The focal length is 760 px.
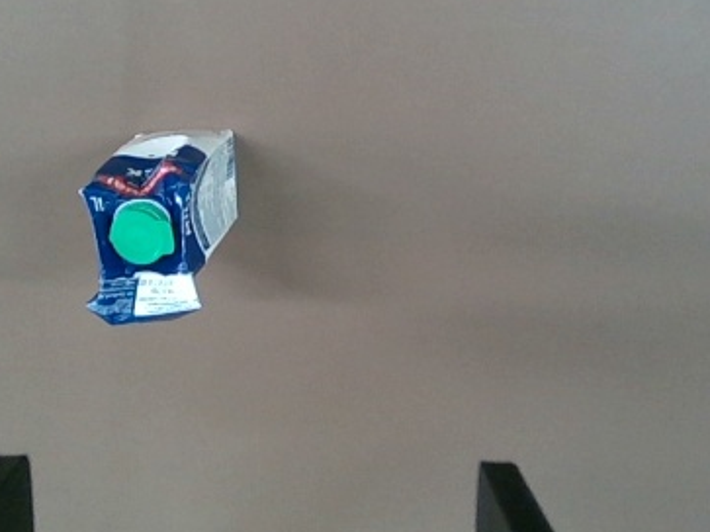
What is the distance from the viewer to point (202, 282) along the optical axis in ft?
1.98

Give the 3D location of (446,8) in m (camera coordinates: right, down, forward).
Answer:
(0.067, -0.189, 0.547)

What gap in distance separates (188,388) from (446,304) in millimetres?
224

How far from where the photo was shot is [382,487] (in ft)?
2.21

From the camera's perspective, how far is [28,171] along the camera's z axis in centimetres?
56.7

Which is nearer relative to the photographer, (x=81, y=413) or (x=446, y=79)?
(x=446, y=79)

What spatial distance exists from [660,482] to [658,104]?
33.0cm

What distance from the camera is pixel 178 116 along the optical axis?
56.1 centimetres

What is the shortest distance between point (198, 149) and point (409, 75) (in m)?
0.18

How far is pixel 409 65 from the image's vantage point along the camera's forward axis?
0.56 metres

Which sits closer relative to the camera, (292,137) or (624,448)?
(292,137)

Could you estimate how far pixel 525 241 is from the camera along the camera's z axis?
2.000 ft

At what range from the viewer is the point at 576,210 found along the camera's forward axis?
1.980 ft

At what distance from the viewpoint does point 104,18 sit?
0.53m

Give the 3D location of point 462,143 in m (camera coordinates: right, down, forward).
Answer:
(0.082, -0.094, 0.581)

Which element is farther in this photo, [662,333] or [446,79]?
[662,333]

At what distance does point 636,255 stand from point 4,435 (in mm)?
545

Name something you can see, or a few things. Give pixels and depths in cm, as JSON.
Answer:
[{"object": "milk", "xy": [155, 229], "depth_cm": 38.7}]
